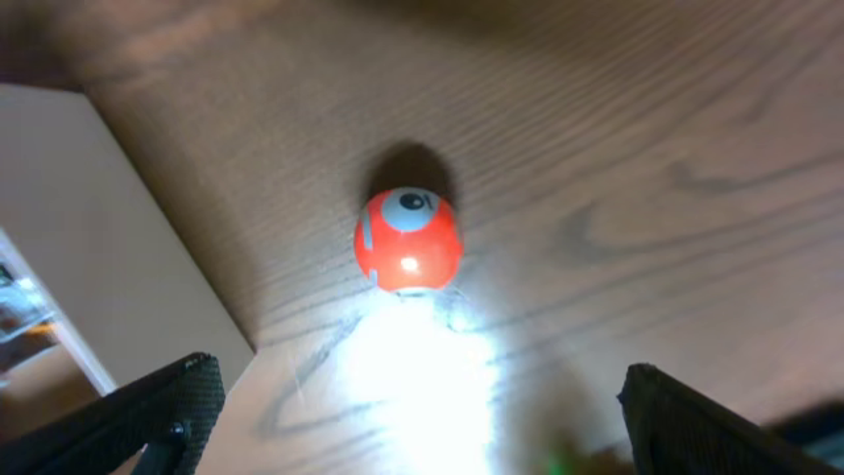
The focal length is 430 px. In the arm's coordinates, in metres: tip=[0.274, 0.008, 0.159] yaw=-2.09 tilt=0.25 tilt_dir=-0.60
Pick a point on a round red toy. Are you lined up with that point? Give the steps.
Round red toy: pixel (409, 246)
Where the gripper would land: (414, 264)
Offset right in the image ≈ -0.002 m
Offset up in the image ≈ 0.010 m
Image right, in the arm's axes = (cos(yaw), sin(yaw)) = (cos(-2.09), sin(-2.09)) = (-0.496, -0.868)
Image up, in the arm's axes = (-sin(yaw), cos(yaw)) = (0.868, -0.496)
Move = offset right × image right + offset up × image up = -0.002 × (-0.496, -0.868) + 0.010 × (0.868, -0.496) = (0.010, -0.003) m
Target = tip + move = (0.274, 0.008) + (0.010, -0.003) = (0.284, 0.005) m
Distance to move = √(0.010² + (-0.003)²) = 0.010 m
Lined up (within 0.02 m)? 0.010 < 0.02, so yes
